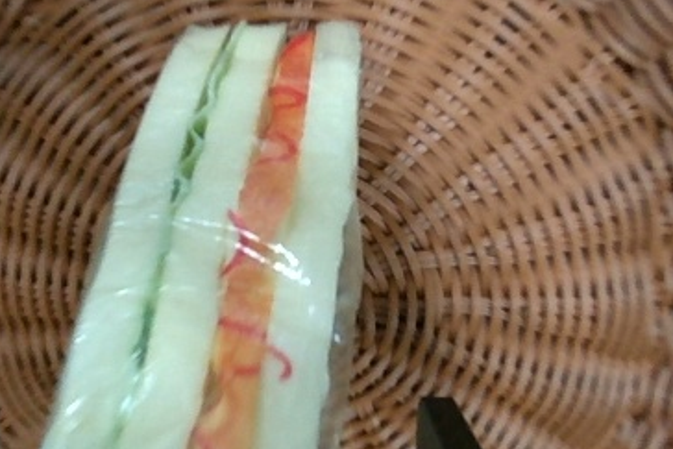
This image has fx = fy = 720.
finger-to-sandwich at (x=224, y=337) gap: 38 mm
